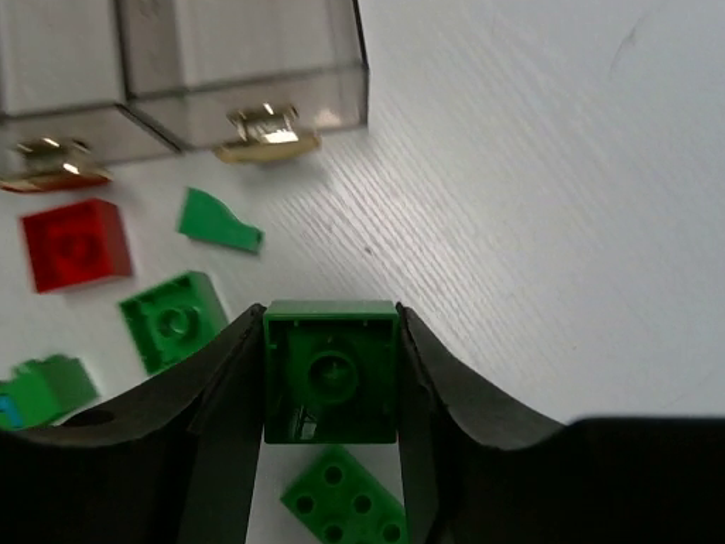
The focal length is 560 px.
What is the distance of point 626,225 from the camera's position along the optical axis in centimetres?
23.4

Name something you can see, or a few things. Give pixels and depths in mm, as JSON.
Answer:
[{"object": "dark green brick", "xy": [329, 375], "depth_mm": 130}]

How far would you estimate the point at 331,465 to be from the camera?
0.729 ft

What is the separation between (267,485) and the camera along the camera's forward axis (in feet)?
0.759

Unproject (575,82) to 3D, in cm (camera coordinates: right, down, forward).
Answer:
(9.2, -8.1, 23.6)

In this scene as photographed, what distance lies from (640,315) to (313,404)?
164mm

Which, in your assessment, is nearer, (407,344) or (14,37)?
(407,344)

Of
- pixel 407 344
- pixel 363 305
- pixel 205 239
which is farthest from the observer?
pixel 205 239

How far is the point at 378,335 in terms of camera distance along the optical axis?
0.130m

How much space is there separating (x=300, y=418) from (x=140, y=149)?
0.142 metres

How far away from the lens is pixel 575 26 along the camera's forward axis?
236mm

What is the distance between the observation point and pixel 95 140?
20.1 cm

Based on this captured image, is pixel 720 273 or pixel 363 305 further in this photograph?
pixel 720 273

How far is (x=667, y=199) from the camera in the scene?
234mm

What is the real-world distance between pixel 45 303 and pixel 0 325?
0.022 metres

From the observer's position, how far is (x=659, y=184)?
0.234 metres

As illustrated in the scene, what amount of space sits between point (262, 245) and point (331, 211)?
0.107 ft

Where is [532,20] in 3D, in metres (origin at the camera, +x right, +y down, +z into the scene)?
(0.073, -0.109, 0.236)
